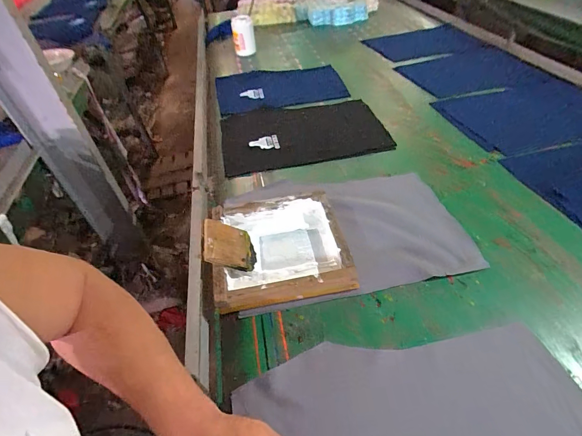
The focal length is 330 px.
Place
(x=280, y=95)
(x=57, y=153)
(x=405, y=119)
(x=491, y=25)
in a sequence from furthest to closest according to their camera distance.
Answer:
1. (x=491, y=25)
2. (x=280, y=95)
3. (x=57, y=153)
4. (x=405, y=119)

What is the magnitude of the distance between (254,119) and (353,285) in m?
0.72

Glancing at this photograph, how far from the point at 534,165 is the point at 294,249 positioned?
62.7cm

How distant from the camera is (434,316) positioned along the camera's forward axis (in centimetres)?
56.4

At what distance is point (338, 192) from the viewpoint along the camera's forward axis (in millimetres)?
801

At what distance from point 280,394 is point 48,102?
103.3 cm

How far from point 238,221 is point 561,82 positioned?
3.842 ft

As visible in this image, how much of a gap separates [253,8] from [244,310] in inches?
63.66

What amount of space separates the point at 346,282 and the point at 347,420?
0.690ft

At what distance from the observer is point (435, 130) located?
3.127 ft

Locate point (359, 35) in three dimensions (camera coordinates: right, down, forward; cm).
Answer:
(32.9, -87.6, 159.1)

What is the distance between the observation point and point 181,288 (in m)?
1.60

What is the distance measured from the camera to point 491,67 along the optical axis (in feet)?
3.98

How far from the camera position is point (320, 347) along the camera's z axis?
0.53 meters

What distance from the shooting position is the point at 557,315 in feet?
1.75

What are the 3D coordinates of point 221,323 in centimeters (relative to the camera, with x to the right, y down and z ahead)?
(-12.3, 18.7, 59.0)

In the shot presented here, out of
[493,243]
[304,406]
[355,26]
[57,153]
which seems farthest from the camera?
[355,26]

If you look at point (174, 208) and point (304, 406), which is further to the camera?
point (174, 208)

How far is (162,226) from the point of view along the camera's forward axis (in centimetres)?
196.5

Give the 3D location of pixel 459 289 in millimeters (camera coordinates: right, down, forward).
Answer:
(299, 128, 589)

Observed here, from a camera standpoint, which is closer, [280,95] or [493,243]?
[493,243]

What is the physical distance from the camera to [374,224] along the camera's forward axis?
0.71 m

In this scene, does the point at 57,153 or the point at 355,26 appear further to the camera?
the point at 355,26
